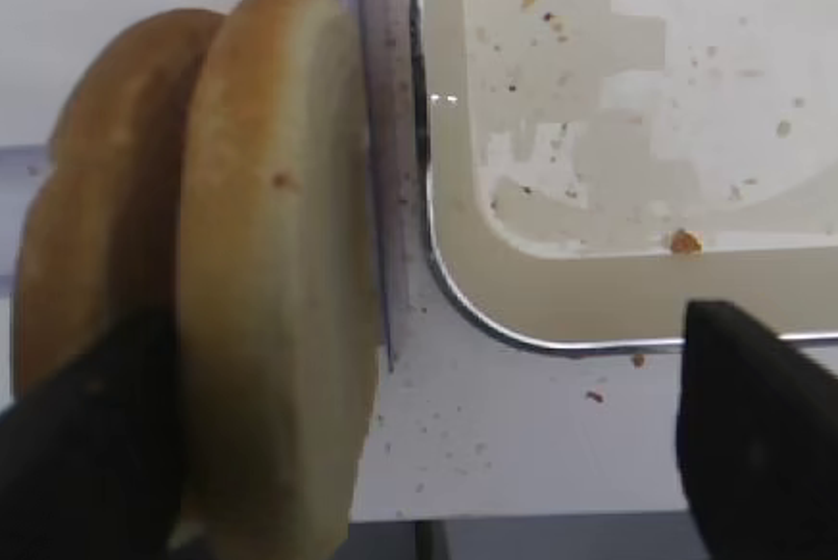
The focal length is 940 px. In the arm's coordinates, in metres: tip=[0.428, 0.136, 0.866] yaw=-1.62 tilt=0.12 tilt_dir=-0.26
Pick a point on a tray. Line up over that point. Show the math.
Tray: pixel (727, 6)
Where the gripper would land: (422, 209)
Offset right in the picture: about 0.064 m
Offset up in the picture: about 0.037 m
Picture right, in the arm's axes = (cos(yaw), sin(yaw)) = (cos(-1.62), sin(-1.62)) = (-0.049, -0.999)
Picture up, in the arm's axes = (-sin(yaw), cos(yaw)) = (0.999, -0.049)
Move = offset right * picture right + offset up * picture up = 0.064 * (-0.049, -0.999) + 0.037 * (0.999, -0.049) = (0.034, -0.066) m
New position = tip + move = (0.428, 0.136) + (0.034, -0.066) = (0.462, 0.070) m
Distance to move = sqrt(0.034^2 + (-0.066)^2) = 0.074 m
Lined up before moving (within 0.02 m)? 0.074 >= 0.02, so no
